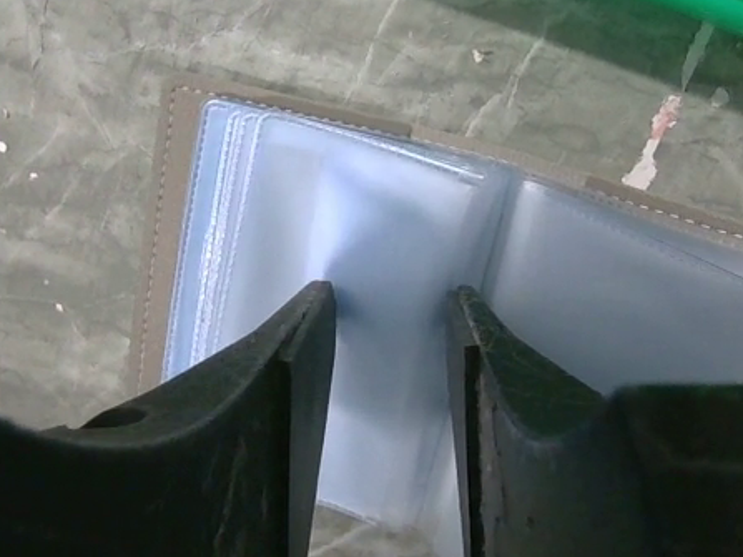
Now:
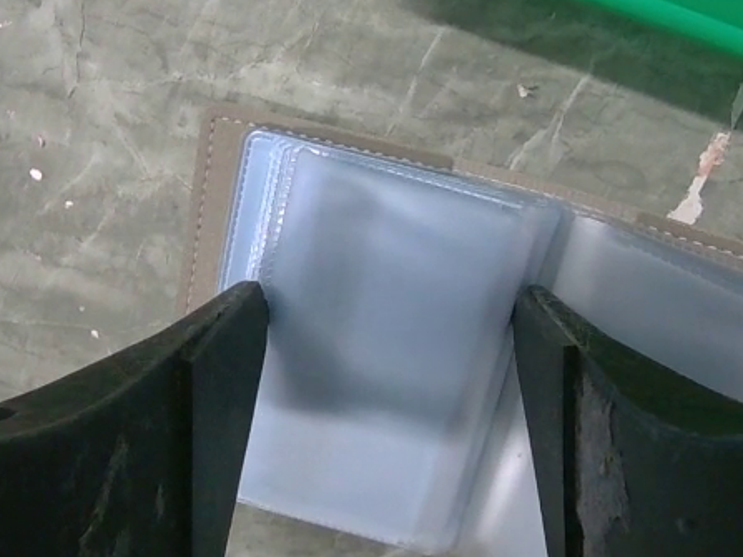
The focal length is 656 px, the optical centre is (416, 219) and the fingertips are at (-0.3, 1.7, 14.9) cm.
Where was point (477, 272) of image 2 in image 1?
[435, 236]
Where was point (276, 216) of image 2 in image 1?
[235, 183]
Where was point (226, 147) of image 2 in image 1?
[187, 117]
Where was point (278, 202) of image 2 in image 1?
[237, 168]
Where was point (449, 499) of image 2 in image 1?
[409, 473]
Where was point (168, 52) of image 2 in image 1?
[131, 22]
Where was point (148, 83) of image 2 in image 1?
[111, 54]
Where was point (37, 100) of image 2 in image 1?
[1, 72]
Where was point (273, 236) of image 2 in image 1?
[232, 203]
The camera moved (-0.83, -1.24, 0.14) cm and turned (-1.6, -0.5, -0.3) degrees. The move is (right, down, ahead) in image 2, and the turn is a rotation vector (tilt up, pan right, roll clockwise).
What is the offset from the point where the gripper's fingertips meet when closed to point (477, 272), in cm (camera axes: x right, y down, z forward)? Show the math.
Same point in image 1: (435, 236)
Lens distortion: small
Without the rotation = (435, 236) rotated by (1.6, 0.5, 0.3) degrees = (441, 218)
Disparity in y = 218 - 272 = -54 px
Pixels from centre = 218 - 219 = -1 px
Depth = (focal length * move down - pixels from centre * move ahead) / disparity = (656 * (-1.24) - (-1) * 0.14) / (-54) = (-813.44 - (-0.14)) / (-54) = -813.3 / (-54) = 15.1 cm
Right of the camera = (x - centre x) * depth / focal length = (477 - 416) * 15.1 / 656 = 1.4 cm
Down from the camera = (y - centre y) * depth / focal length = (272 - 219) * 15.1 / 656 = 1.2 cm
Offset = (right, down, depth) - fingertips = (1.4, 1.2, 15.1) - (-0.3, 1.7, 14.9) = (1.7, -0.5, 0.2) cm
Would the fingertips close on that exact spot? yes
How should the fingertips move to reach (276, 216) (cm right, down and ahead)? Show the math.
Same point in image 1: (235, 183)
Lens distortion: small
Without the rotation = (235, 183) rotated by (1.6, 0.5, 0.3) degrees = (241, 164)
Disparity in y = 164 - 216 = -52 px
Pixels from centre = 164 - 219 = -55 px
Depth = (focal length * move down - pixels from centre * move ahead) / disparity = (656 * (-1.24) - (-55) * 0.14) / (-52) = (-813.44 - (-7.7)) / (-52) = -805.74 / (-52) = 15.5 cm
Right of the camera = (x - centre x) * depth / focal length = (276 - 416) * 15.5 / 656 = -3.3 cm
Down from the camera = (y - centre y) * depth / focal length = (216 - 219) * 15.5 / 656 = -0.1 cm
Offset = (right, down, depth) - fingertips = (-3.3, -0.1, 15.5) - (-0.3, 1.7, 14.9) = (-3.0, -1.8, 0.6) cm
Would the fingertips close on that exact spot? no
